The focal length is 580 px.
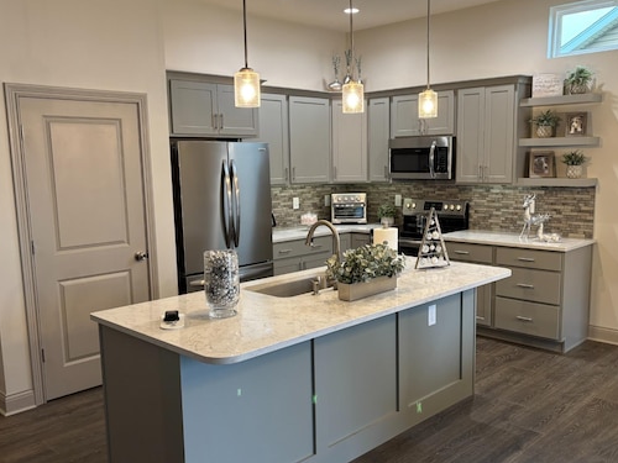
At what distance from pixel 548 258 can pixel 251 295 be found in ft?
8.67

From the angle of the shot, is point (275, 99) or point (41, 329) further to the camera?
point (275, 99)

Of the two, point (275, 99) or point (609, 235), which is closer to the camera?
point (609, 235)

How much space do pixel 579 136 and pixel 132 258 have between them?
3684mm

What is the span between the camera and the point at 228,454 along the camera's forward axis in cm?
246

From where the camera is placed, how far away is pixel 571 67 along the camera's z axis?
16.0ft

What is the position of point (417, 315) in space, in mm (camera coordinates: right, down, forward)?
(616, 478, 3283)

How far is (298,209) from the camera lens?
6.35 m

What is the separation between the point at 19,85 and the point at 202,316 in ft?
6.84

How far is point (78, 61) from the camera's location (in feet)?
12.9

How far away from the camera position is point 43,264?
3.87 m

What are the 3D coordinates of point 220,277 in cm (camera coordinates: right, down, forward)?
(-38, 20, 257)

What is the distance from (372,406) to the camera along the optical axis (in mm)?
3083

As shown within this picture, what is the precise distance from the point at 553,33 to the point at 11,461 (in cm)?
508

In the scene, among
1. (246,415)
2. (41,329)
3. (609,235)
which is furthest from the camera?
(609,235)

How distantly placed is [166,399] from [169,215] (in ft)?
7.48

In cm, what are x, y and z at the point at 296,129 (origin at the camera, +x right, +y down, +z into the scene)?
(-13, -103, 594)

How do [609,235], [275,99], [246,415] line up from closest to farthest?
[246,415] → [609,235] → [275,99]

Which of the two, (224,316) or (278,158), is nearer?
(224,316)

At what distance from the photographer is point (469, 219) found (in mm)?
5710

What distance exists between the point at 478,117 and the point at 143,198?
2.99m

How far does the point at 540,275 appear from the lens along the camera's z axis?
4.62 m

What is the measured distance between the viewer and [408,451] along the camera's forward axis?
3117 mm
